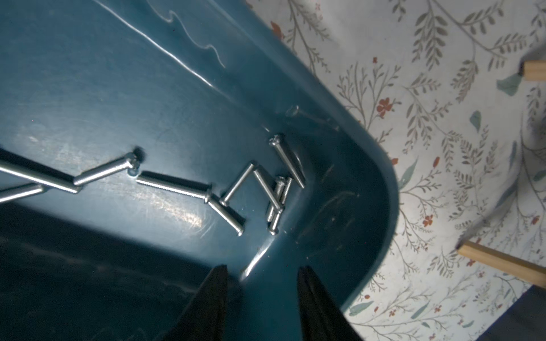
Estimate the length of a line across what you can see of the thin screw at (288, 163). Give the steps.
Real size ≈ 4.2 cm
Edges: (274, 135), (300, 186)
Size in the image = √((300 - 274)² + (186 - 135)²) = 57 px
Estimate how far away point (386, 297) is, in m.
0.231
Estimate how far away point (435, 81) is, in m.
0.154
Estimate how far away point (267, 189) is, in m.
0.137
